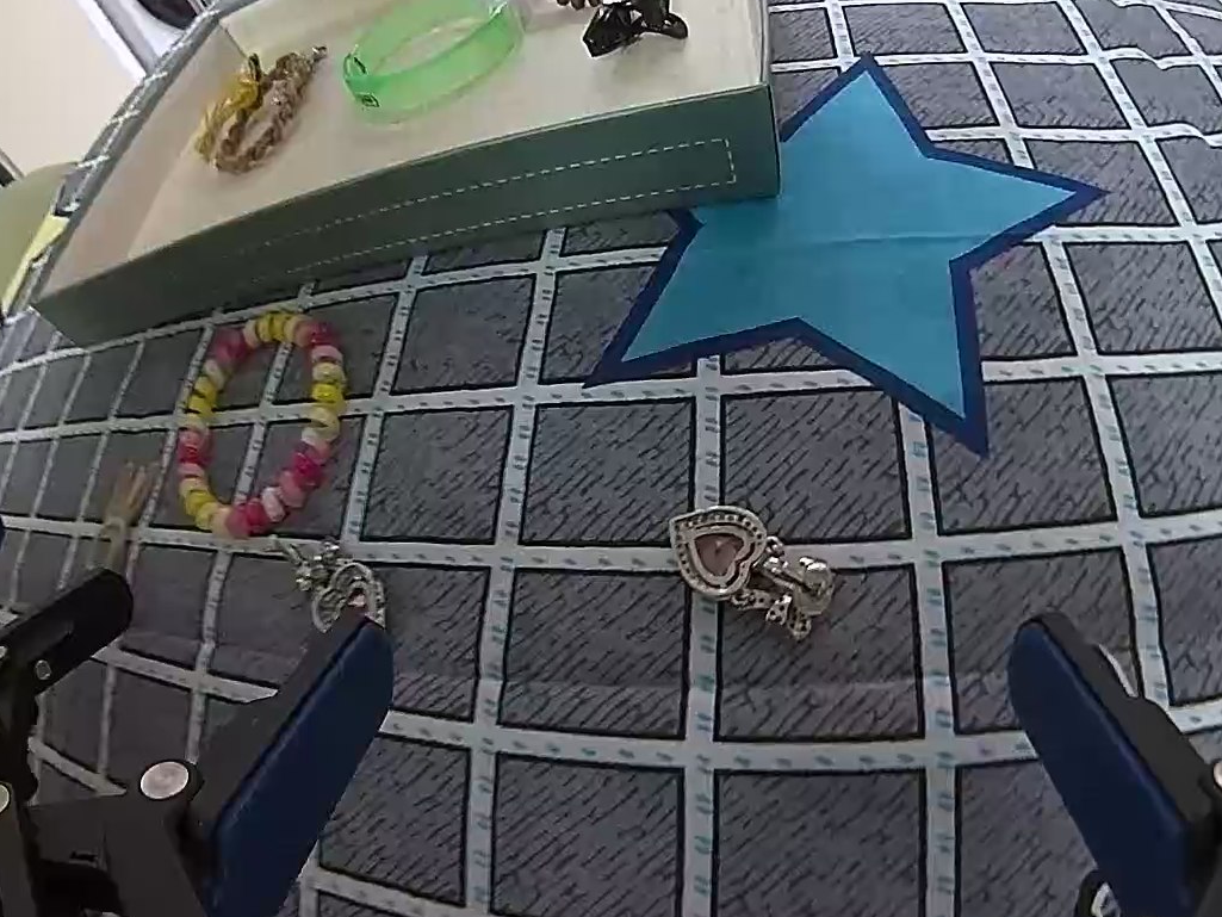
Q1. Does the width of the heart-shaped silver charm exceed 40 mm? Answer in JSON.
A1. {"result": false}

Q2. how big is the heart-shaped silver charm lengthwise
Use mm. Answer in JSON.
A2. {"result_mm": 35}

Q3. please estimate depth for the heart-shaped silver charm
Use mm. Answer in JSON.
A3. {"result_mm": 137}

